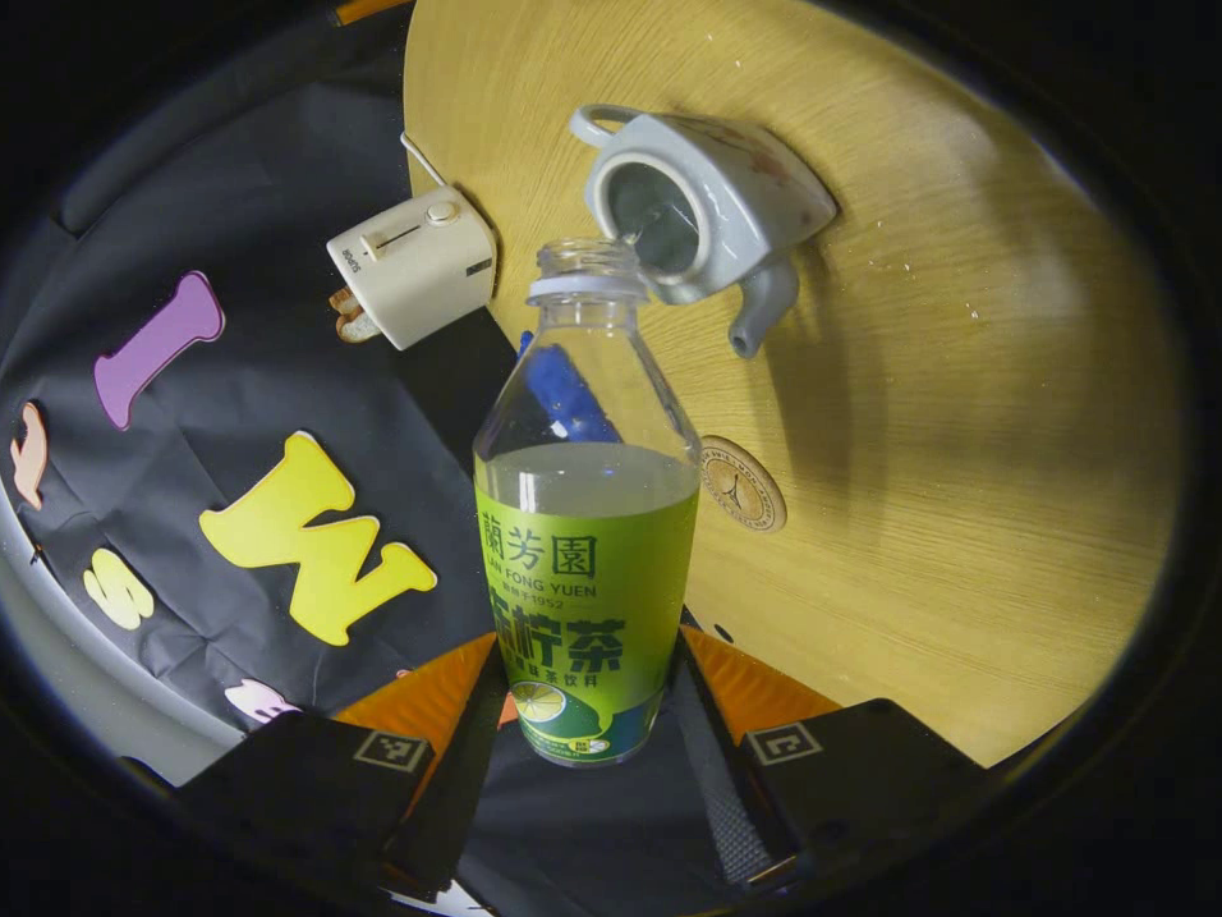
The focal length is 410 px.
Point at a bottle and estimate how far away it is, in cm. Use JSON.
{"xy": [584, 445], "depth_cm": 8.5}
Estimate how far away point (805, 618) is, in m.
0.35
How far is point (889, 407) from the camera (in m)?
0.14
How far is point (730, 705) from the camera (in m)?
0.08
